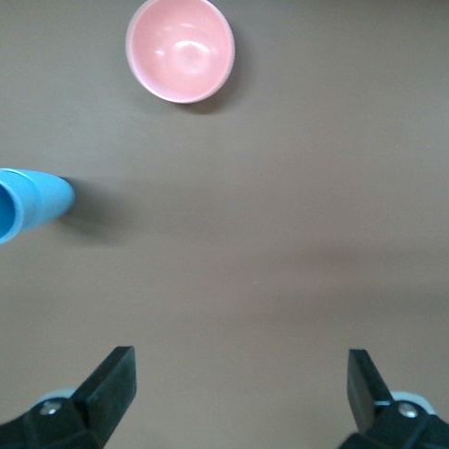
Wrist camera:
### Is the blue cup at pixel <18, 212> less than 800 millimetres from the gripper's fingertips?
yep

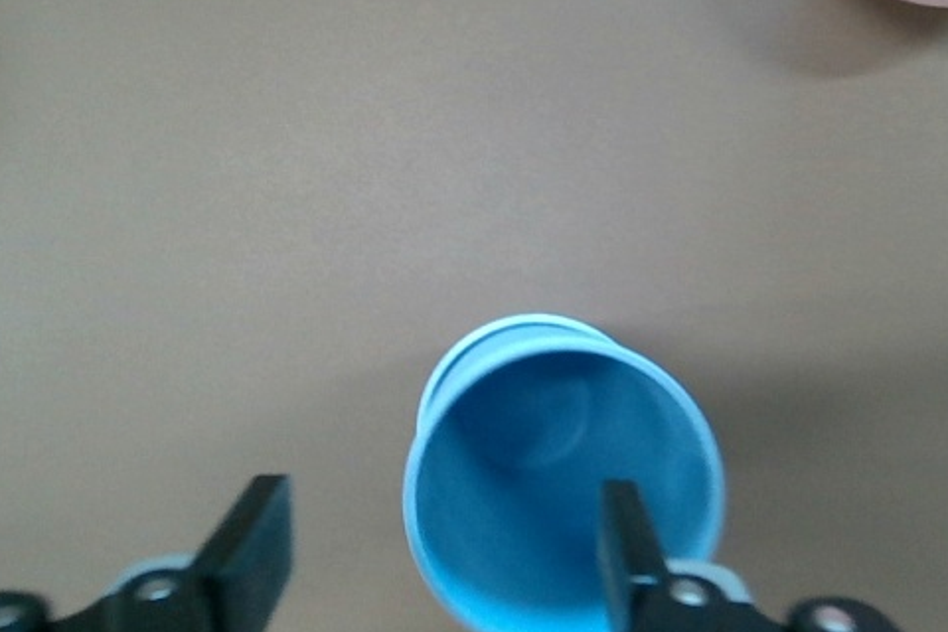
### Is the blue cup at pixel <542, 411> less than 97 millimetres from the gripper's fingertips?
nope

